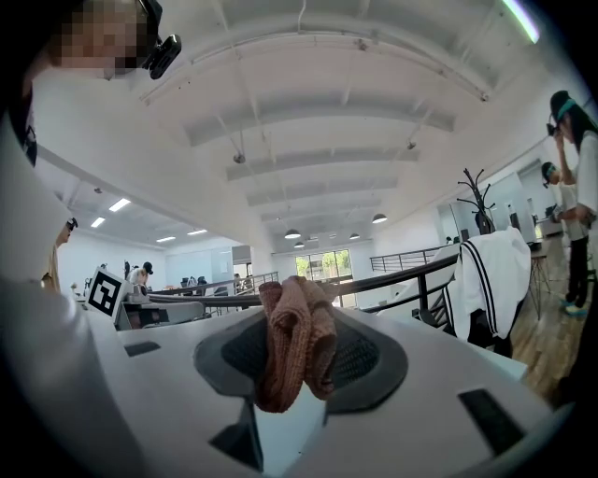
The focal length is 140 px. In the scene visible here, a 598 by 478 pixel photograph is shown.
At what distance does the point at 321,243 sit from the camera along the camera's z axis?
6864 mm

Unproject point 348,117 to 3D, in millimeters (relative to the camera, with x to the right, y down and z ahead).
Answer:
(901, -2314, 2141)

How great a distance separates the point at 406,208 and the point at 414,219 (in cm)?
46.6

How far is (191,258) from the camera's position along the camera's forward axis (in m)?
5.104

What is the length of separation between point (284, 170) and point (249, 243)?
8.817 feet

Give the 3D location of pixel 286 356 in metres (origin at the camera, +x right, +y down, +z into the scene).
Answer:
(-0.009, 0.073, 0.071)

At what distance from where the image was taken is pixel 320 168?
11.814 feet

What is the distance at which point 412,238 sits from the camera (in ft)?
13.674

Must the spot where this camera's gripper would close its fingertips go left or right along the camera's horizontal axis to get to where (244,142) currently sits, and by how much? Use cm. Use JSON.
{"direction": "left", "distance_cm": 115.5}

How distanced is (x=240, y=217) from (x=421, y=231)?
229.60 inches

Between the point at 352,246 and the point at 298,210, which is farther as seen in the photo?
the point at 352,246

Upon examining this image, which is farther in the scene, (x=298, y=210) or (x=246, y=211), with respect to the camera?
(x=298, y=210)

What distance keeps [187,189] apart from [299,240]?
5.230 metres

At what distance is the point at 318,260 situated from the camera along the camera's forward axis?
22.754ft

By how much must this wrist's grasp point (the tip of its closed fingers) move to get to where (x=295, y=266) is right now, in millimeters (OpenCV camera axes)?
(-248, 1342, 6601)

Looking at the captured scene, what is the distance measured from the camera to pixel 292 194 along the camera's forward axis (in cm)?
450.1

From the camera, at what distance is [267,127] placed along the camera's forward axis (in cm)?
224.3

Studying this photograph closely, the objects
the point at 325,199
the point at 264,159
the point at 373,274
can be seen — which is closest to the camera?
the point at 264,159

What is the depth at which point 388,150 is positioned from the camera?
3.021 m

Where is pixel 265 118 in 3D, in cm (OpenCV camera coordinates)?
(-60.5, -206.1, 196.0)

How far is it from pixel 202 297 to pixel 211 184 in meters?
2.902

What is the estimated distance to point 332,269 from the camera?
6814 mm

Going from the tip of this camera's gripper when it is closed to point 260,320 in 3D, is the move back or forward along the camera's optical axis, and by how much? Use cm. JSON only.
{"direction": "back", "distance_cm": 2.9}

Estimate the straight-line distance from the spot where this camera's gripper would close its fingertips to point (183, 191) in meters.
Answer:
3.089

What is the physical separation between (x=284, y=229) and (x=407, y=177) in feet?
17.445

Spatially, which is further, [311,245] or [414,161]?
[311,245]

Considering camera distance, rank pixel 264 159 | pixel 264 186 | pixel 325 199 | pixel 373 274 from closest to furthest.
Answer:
pixel 264 159 → pixel 264 186 → pixel 325 199 → pixel 373 274
